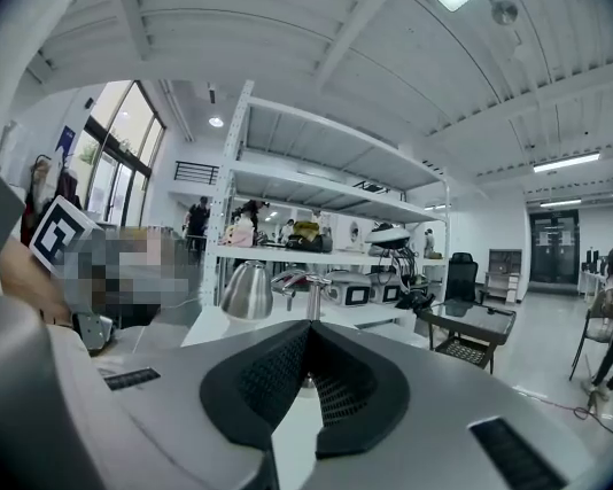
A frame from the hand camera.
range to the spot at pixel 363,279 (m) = 1.25
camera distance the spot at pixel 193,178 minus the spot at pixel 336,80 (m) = 4.18
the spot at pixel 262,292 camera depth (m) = 0.18
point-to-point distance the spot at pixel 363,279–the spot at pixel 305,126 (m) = 1.15
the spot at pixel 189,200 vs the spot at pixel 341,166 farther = spot at pixel 189,200
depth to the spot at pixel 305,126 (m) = 0.97
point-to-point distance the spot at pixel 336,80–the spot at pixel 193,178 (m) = 6.25
